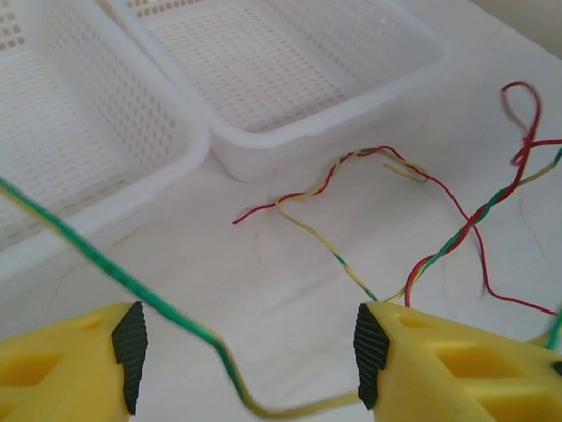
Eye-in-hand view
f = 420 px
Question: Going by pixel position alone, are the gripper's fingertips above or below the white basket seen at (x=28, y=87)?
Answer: Below

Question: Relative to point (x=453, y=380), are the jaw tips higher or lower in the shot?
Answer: Higher

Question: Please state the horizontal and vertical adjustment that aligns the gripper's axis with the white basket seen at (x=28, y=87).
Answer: Left: 234 millimeters; down: 40 millimeters

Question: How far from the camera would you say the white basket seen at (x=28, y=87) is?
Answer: 440 millimeters

